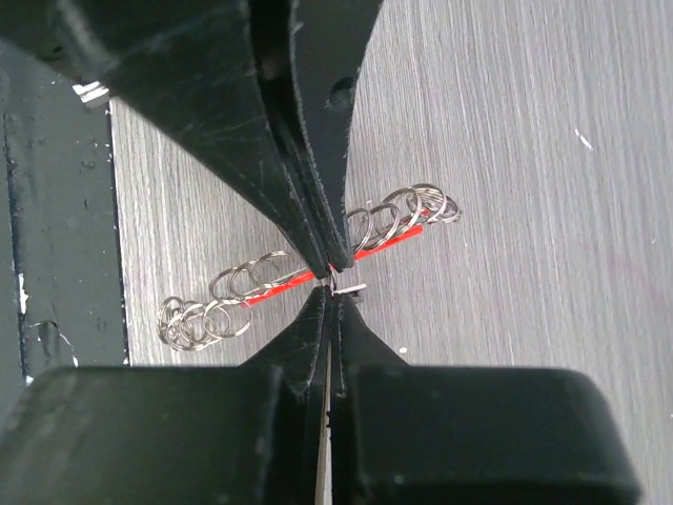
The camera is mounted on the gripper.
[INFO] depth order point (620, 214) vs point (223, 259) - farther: Point (620, 214)
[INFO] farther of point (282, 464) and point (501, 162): Point (501, 162)
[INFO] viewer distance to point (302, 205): 11.9 centimetres
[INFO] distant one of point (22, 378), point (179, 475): Point (22, 378)
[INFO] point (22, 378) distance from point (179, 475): 29.6 centimetres
